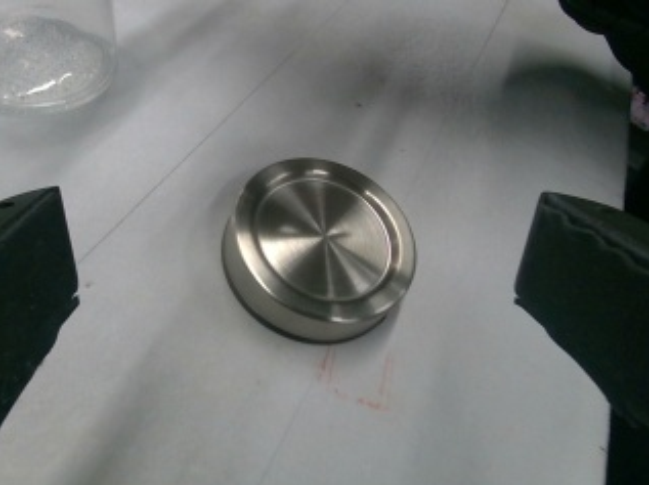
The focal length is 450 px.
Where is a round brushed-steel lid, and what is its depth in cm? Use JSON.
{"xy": [318, 238], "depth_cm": 16.6}
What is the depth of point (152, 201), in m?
0.179
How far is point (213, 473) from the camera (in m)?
0.134
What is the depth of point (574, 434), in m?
0.167
